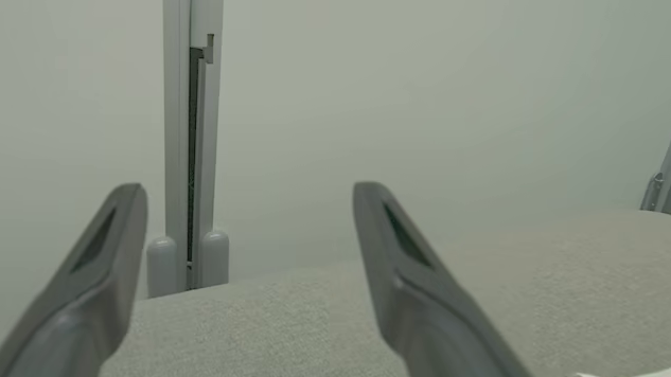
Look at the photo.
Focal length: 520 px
**Question:** Which object, the point at [221, 327] or the point at [144, 369], has more distance to the camera? Reply in plain English.
**Answer:** The point at [221, 327], by depth.

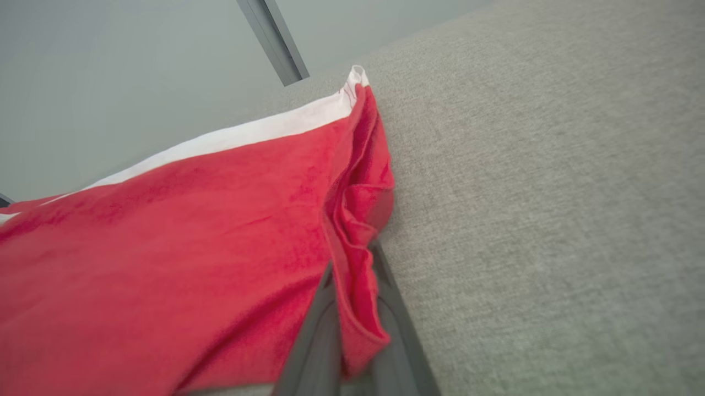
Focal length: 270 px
**Question:** Which object, the shorts near [164, 248] or the point at [467, 18], has more distance to the camera? Reply in plain English.
**Answer:** The point at [467, 18], by depth.

